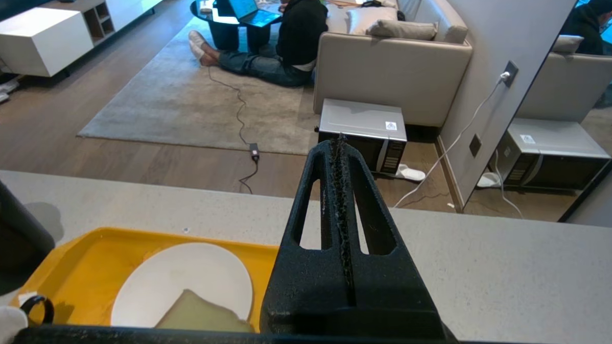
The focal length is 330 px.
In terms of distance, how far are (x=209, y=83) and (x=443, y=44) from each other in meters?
1.733

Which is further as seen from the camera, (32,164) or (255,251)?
(32,164)

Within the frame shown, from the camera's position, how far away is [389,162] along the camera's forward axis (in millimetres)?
1944

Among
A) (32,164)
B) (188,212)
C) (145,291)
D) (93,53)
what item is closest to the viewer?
(145,291)

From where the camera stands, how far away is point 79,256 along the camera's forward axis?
555 mm

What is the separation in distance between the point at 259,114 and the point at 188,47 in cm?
134.8

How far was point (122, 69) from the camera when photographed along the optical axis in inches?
108.16

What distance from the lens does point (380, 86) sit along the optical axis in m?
2.013

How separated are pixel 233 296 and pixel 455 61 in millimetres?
1887

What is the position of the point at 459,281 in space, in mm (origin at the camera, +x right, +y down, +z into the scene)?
(266, 191, 571)

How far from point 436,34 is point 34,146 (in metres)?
2.515

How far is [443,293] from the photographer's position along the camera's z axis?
55.2cm

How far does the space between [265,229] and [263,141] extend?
154.5cm

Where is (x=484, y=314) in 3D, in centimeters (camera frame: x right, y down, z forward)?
(28.9, 23.0, 53.1)

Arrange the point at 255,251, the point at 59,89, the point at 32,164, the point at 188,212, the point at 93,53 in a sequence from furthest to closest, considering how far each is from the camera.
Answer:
the point at 93,53, the point at 59,89, the point at 32,164, the point at 188,212, the point at 255,251

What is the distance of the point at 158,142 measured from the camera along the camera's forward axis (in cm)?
204.1

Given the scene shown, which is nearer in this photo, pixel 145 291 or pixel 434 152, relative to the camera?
pixel 145 291

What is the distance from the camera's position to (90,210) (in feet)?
2.081

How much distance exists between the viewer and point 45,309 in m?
0.433

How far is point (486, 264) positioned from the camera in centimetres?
59.8

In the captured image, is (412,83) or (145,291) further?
(412,83)

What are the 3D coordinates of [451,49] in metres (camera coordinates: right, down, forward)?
(0.820, -0.694, 1.838)

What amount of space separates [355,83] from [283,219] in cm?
154.2
